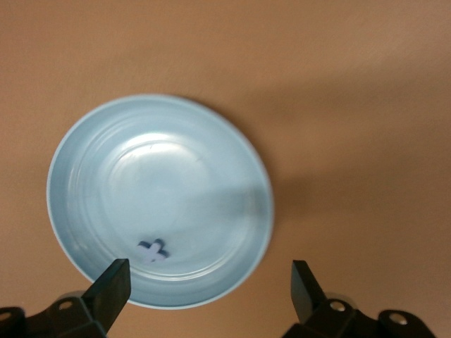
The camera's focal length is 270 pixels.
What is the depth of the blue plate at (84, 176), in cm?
22.8
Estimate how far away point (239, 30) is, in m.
0.222
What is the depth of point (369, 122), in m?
0.232
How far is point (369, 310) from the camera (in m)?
0.276
